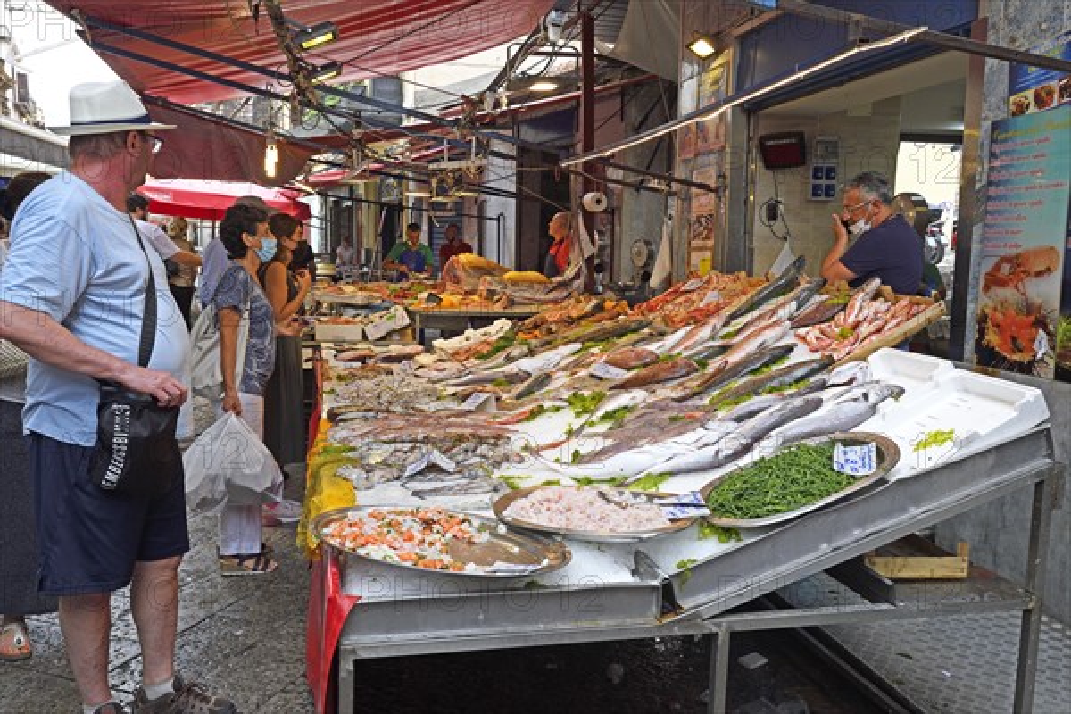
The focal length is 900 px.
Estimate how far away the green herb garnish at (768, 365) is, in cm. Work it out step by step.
Endpoints: (750, 373), (785, 352)
Physical size ≈ 22.5 cm
Size in pixels = √((785 − 750)² + (373 − 352)²) = 41 px
Distance = focal length × physical size ÷ size in pixels = 900 × 22.5 ÷ 41 = 493.9 cm
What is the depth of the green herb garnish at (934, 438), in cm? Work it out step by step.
Endpoints: (914, 444), (954, 436)
Physical size ≈ 15.0 cm
Size in pixels = √((954 − 914)² + (444 − 436)²) = 41 px
Distance = focal length × physical size ÷ size in pixels = 900 × 15.0 ÷ 41 = 329.3 cm
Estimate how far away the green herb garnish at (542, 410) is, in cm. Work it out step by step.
Endpoints: (516, 421), (564, 405)
Physical size ≈ 28.3 cm
Size in pixels = √((564 − 516)² + (421 − 405)²) = 51 px
Distance = focal length × physical size ÷ size in pixels = 900 × 28.3 ÷ 51 = 499.4 cm
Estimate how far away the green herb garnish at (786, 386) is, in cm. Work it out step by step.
Endpoints: (763, 391), (807, 383)
Physical size ≈ 22.7 cm
Size in pixels = √((807 − 763)² + (391 − 383)²) = 45 px
Distance = focal length × physical size ÷ size in pixels = 900 × 22.7 ÷ 45 = 454.0 cm
